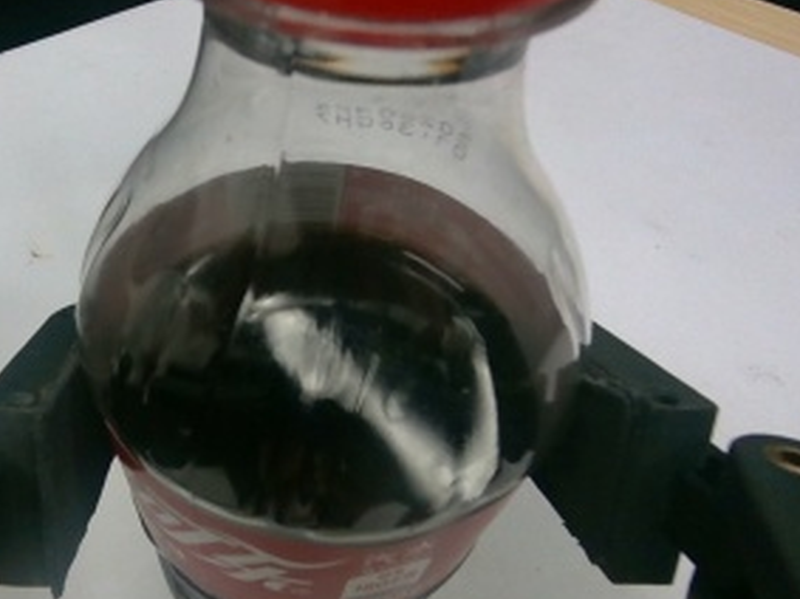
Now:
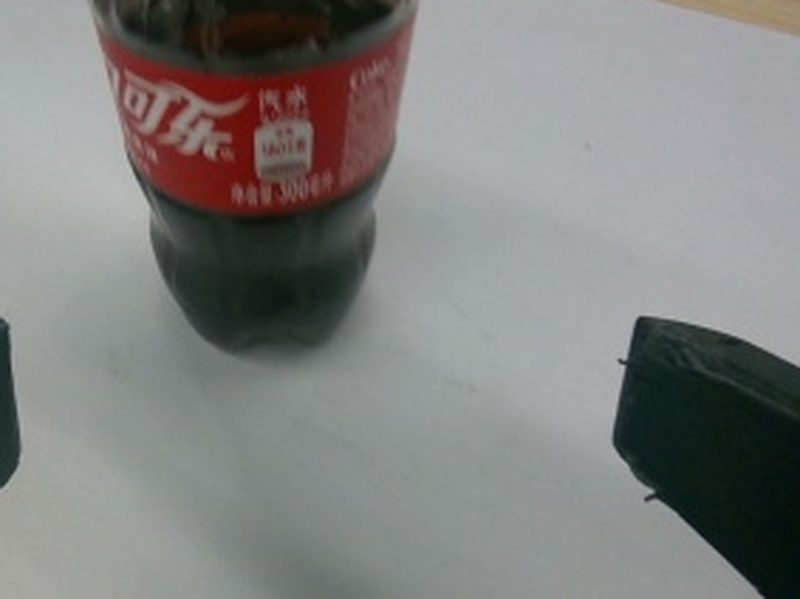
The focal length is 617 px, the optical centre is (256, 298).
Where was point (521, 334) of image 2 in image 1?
out of view
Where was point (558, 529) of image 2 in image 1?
out of view
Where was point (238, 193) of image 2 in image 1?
moved
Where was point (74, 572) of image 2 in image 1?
[564, 550]
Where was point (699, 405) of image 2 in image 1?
on the gripper
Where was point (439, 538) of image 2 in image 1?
out of view
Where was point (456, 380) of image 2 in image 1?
out of view
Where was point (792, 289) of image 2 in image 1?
out of view
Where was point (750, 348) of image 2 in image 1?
on the gripper
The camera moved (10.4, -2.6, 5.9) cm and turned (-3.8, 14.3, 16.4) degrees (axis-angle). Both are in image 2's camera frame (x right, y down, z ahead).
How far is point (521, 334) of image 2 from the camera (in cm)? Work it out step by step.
In image 1: out of view, so can't triangulate
Depth by eye ≈ 18.0 cm
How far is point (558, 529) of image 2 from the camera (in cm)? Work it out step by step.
In image 1: out of view, so can't triangulate
Depth by eye ≈ 14.8 cm
